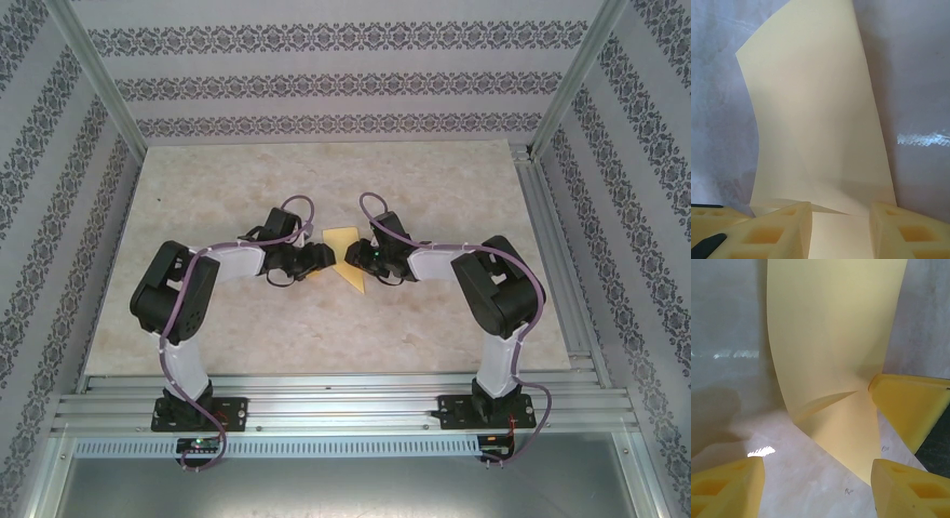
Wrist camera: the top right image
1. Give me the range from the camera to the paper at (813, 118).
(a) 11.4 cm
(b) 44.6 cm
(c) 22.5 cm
(a)
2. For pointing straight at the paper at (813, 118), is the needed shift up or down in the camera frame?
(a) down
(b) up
(b)
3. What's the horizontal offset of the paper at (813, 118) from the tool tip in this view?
1.5 cm to the left.
